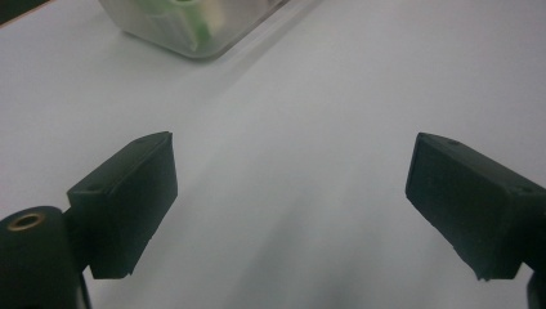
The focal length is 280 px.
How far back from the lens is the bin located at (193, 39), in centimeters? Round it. about 21 centimeters
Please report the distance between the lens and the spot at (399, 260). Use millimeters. about 127 millimeters
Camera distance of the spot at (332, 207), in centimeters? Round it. about 15 centimeters
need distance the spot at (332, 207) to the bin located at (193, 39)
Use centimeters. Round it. about 16 centimeters
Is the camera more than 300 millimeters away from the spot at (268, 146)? no
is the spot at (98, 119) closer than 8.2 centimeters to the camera no
